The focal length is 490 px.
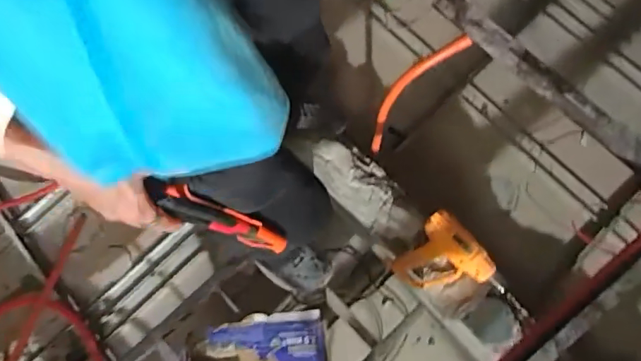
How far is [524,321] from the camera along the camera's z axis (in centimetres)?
123.3

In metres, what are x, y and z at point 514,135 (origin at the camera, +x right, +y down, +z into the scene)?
(0.660, -0.152, 1.637)

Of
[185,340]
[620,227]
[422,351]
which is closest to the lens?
[185,340]

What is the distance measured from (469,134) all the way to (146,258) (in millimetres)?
1153

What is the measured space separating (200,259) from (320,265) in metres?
0.534

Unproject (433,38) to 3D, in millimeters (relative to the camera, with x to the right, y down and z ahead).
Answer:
(415, -516, 1782)

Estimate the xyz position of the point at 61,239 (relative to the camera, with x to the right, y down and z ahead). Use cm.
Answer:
(-81.1, 18.6, 156.6)

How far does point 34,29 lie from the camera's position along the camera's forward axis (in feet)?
0.525

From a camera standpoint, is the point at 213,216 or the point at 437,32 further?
the point at 437,32

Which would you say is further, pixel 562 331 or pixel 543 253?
pixel 543 253

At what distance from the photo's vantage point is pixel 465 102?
5.625 ft

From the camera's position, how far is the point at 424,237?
49.81 inches

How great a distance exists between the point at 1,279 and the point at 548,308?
1666 mm

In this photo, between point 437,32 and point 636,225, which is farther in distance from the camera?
point 437,32

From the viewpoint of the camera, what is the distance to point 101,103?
0.189m

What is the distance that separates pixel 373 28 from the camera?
5.799ft

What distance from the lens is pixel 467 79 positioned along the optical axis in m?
1.680

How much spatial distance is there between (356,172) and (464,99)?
598 mm

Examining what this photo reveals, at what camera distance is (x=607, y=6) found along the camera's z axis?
188.0 centimetres

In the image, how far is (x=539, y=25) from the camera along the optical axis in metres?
1.888

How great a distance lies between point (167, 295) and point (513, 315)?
1002 millimetres

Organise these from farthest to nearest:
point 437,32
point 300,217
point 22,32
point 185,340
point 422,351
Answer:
1. point 437,32
2. point 422,351
3. point 185,340
4. point 300,217
5. point 22,32
